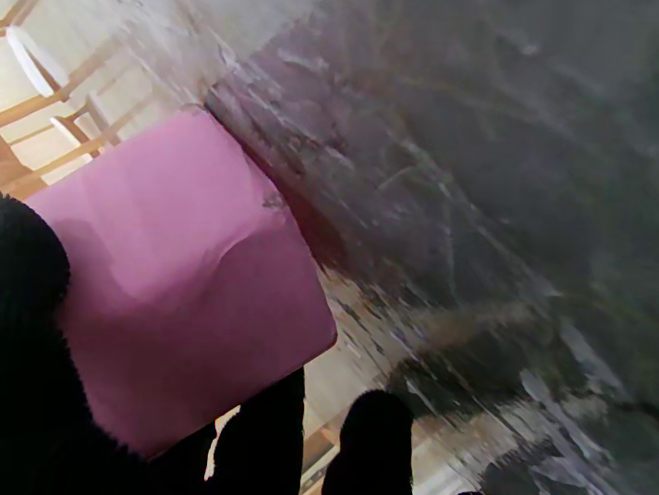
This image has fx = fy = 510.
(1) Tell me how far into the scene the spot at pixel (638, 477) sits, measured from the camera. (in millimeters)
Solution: I'd say 81 millimeters.
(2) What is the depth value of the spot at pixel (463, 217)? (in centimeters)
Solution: The depth is 7.5 centimeters.
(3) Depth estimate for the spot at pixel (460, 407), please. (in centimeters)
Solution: About 12.7 centimeters from the camera.
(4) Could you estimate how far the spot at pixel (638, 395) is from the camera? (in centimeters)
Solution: That's 6.9 centimeters.
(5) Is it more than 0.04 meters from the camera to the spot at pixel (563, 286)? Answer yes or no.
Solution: yes
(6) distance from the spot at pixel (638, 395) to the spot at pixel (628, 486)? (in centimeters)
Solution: Straight line: 2.6 centimeters.
